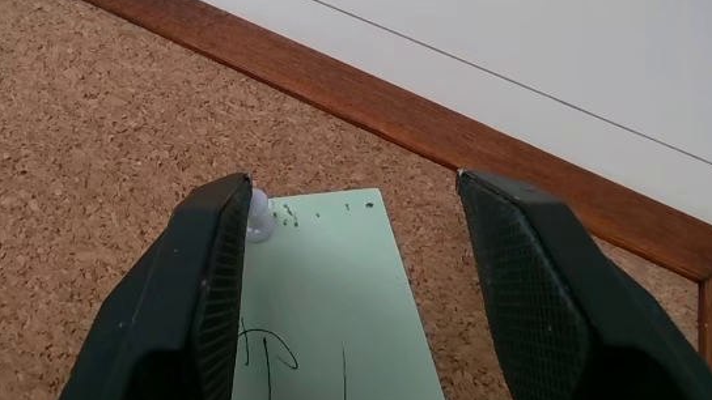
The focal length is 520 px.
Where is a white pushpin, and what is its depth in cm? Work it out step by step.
Position in the image: (262, 221)
Endpoints: (259, 240), (265, 194)
Apparent size = √((265 − 259)² + (240 − 194)²) = 46 px
True size ≈ 1.0 cm
Distance = focal length × true size ÷ apparent size = 520 × 1.0 ÷ 46 = 11.3 cm
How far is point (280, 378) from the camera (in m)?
0.096
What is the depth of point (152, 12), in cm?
15.0
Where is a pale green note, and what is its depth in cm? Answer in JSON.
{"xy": [340, 381], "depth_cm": 9.7}
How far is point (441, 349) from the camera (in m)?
0.104
